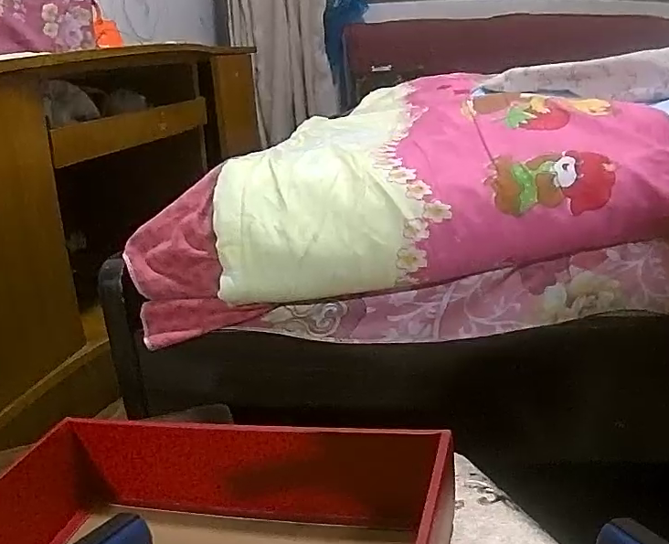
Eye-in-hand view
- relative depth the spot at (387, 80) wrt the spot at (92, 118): 145 centimeters
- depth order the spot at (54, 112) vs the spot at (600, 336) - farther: the spot at (54, 112)
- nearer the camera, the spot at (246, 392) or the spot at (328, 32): the spot at (246, 392)
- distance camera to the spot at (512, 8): 280 centimeters
